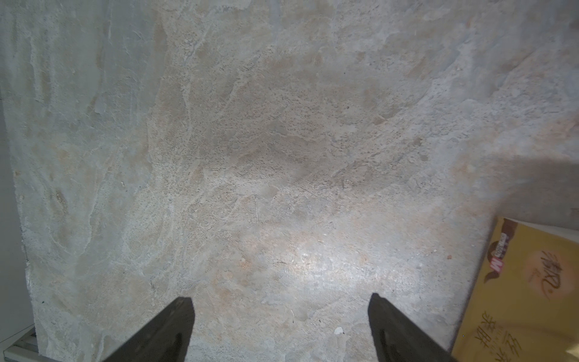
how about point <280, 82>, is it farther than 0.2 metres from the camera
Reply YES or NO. NO
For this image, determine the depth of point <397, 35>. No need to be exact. Its depth is about 15 centimetres.
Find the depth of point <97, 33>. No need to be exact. Point <97, 33> sits about 20 centimetres away.
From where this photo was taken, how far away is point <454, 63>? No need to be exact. Roughly 15 centimetres from the viewpoint.
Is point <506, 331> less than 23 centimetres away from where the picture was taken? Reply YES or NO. YES
